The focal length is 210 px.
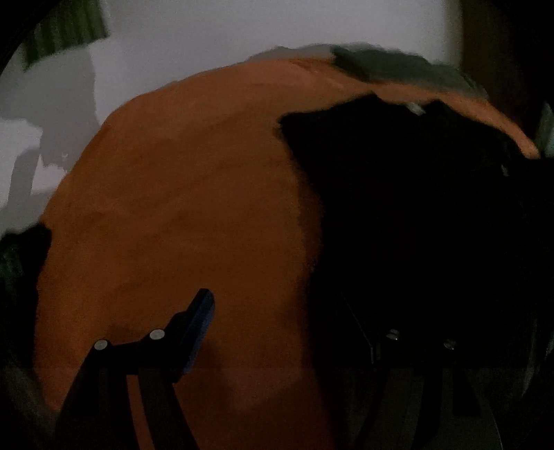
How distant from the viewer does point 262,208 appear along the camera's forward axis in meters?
0.19

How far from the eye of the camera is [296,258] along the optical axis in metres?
0.16

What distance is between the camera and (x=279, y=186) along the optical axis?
204mm

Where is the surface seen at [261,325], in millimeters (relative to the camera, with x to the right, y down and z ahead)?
(-10, 64, 137)

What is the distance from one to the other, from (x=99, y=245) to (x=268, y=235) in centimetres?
20.1

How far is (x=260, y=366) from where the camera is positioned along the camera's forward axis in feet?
0.40

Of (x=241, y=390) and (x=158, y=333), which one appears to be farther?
(x=241, y=390)

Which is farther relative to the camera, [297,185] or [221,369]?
[297,185]

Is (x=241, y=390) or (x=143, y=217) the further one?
(x=143, y=217)

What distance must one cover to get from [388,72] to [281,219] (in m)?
0.54

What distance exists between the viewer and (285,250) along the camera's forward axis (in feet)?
0.55

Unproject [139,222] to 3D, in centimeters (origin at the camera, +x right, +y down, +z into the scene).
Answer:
(-14.9, -1.1, 19.9)

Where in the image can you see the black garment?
(415, 225)

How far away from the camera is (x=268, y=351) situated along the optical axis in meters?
0.13

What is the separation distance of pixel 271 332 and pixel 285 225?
8.8 cm

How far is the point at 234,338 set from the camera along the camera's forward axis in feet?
0.43

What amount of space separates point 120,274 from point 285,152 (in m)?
0.22

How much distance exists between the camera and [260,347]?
0.420 ft
